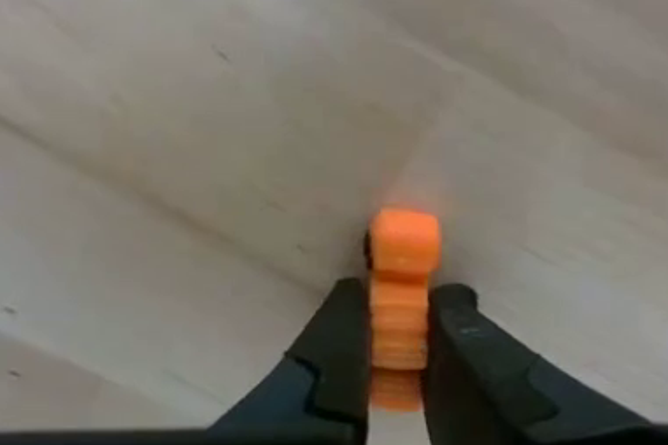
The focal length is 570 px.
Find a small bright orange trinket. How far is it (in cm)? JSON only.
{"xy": [402, 282], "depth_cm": 10.0}
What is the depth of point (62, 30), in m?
0.093
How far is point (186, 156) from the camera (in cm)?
10.0
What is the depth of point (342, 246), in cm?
10.5
